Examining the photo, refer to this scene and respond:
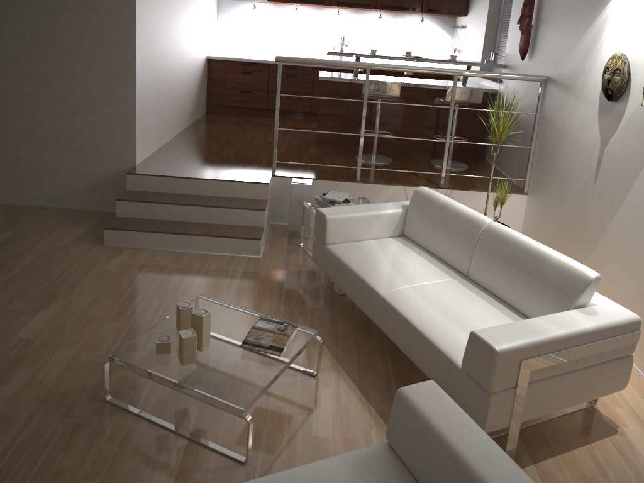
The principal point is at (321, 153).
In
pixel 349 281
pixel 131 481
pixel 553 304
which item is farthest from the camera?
pixel 349 281

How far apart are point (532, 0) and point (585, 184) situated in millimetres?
1938

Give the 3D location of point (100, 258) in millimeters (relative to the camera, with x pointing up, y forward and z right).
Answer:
(-772, 4033, -1619)

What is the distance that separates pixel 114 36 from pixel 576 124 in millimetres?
3761

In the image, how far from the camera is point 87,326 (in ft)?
10.4

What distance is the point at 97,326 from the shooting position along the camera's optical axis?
3.18 meters

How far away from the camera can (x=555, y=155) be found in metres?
4.43

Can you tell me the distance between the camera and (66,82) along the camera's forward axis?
15.5ft

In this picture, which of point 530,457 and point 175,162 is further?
point 175,162

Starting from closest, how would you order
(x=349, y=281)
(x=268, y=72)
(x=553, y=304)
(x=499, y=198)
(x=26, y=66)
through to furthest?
1. (x=553, y=304)
2. (x=349, y=281)
3. (x=499, y=198)
4. (x=26, y=66)
5. (x=268, y=72)

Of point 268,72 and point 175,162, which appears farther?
point 268,72

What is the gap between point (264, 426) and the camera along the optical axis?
2.49 meters

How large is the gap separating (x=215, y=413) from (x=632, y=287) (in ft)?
8.11

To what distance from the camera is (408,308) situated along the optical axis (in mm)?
2857

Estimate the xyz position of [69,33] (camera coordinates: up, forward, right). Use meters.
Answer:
(1.01, 4.62, -2.12)

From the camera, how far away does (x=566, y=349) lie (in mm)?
2374

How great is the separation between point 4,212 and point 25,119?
825mm

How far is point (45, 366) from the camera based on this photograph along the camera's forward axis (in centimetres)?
279

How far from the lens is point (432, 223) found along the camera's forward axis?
11.8 feet

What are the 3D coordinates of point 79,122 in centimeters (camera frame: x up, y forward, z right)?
(26, 480, -211)

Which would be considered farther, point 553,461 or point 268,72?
point 268,72

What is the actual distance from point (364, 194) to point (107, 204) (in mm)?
2314

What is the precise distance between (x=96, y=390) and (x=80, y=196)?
2.65m
